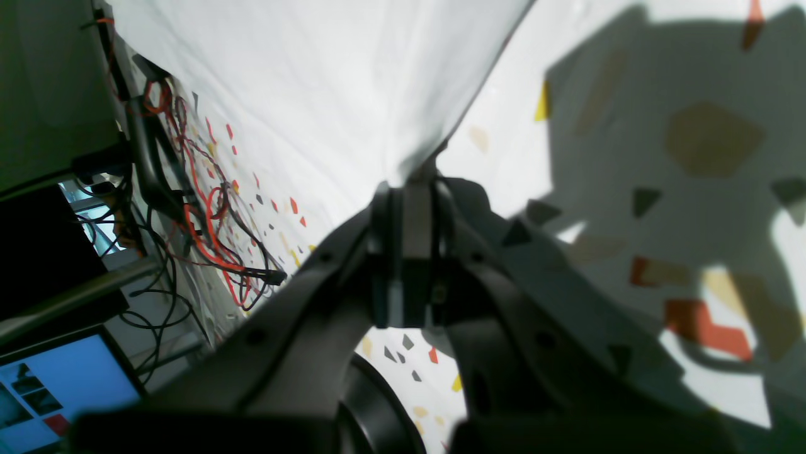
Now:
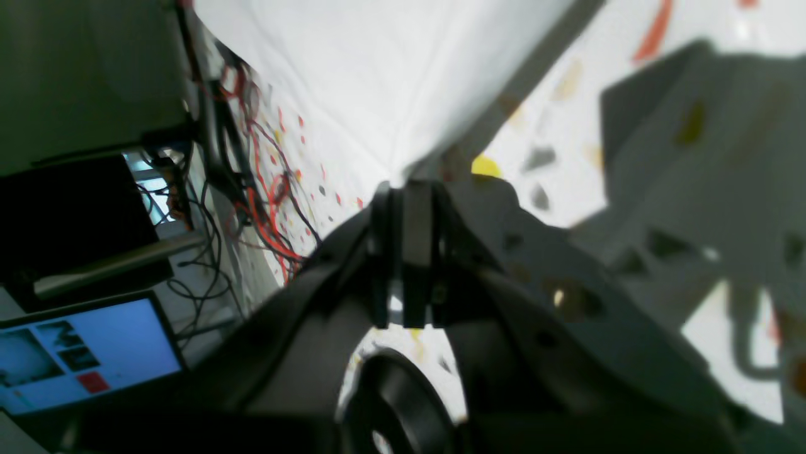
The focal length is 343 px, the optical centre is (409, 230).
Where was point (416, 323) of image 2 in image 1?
on the gripper
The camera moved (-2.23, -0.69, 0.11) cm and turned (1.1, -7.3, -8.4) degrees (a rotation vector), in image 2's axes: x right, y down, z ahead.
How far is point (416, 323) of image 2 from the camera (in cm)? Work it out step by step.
In image 1: it moves with the camera, so can't triangulate
Estimated depth ≈ 10.1 cm
